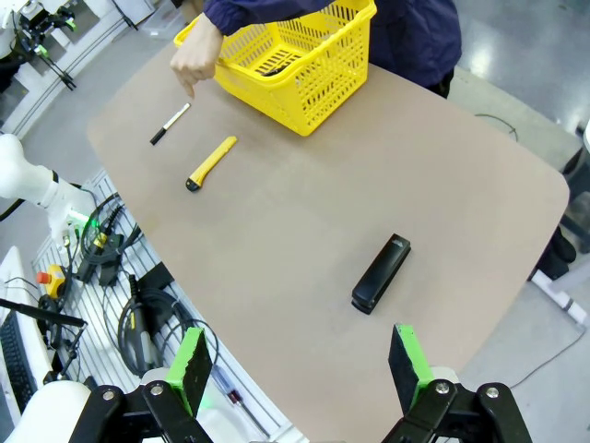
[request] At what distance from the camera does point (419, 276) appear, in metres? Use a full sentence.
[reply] Measured from the camera, point (419, 276) is 0.462 metres away.
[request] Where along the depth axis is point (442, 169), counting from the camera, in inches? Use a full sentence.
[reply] The camera sees point (442, 169) at a depth of 19.6 inches.
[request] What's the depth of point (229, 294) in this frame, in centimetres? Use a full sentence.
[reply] Point (229, 294) sits 59.1 centimetres from the camera.
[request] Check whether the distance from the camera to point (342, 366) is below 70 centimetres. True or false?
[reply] true
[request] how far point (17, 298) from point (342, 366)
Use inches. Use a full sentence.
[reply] Point (342, 366) lies at a distance from point (17, 298) of about 37.6 inches.
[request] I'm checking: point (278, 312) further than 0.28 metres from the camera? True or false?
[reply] true
